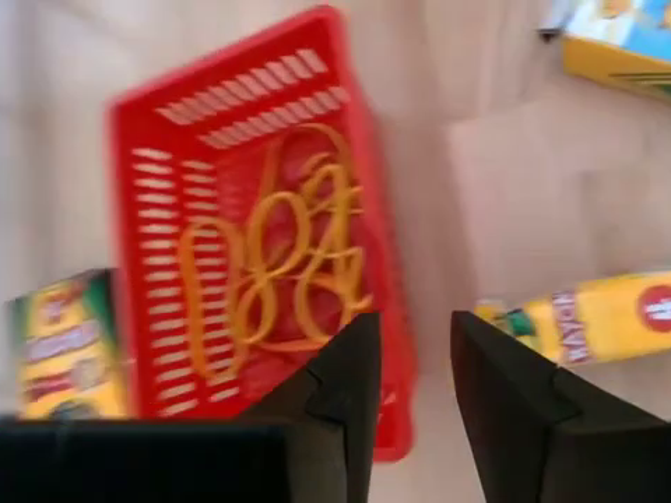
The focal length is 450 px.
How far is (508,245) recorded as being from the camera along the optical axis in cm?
17.8

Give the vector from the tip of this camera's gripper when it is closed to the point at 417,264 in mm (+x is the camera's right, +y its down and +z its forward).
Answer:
(15, -14, 86)

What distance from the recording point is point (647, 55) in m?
0.138

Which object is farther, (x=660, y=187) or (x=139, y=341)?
(x=139, y=341)

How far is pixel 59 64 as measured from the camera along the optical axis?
12.34 inches

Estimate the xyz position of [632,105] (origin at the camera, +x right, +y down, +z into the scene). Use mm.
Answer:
(113, -56, 162)

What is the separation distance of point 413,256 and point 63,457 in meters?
0.168

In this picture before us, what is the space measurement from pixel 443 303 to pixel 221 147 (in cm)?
13.3

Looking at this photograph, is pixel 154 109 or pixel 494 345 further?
pixel 154 109

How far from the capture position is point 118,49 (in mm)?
290

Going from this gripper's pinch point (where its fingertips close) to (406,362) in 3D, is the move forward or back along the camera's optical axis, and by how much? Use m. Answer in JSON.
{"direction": "forward", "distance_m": 0.036}

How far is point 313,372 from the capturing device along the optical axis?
7.5 centimetres

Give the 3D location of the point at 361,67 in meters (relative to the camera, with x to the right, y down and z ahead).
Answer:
(0.013, -0.087, 0.214)

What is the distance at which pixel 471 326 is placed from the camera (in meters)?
0.092

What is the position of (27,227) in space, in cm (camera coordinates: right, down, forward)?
(-20.1, -1.6, 31.4)

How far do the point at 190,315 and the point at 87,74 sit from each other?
19.1cm

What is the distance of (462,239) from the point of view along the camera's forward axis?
0.612 feet

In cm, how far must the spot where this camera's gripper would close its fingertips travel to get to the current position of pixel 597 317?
7.2

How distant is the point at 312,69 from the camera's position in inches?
7.16

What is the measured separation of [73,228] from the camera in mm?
294

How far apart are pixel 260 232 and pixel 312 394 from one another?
0.157 meters

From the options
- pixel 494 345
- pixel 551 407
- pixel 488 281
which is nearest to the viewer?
pixel 551 407

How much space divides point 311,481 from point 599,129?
17.5cm

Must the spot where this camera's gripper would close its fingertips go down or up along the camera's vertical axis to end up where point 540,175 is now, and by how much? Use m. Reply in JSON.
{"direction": "up", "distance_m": 0.051}

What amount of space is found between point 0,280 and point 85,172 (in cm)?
10.2

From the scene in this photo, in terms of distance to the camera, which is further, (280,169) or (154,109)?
(280,169)

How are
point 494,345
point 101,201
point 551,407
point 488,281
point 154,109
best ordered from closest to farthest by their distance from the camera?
point 551,407 → point 494,345 → point 488,281 → point 154,109 → point 101,201
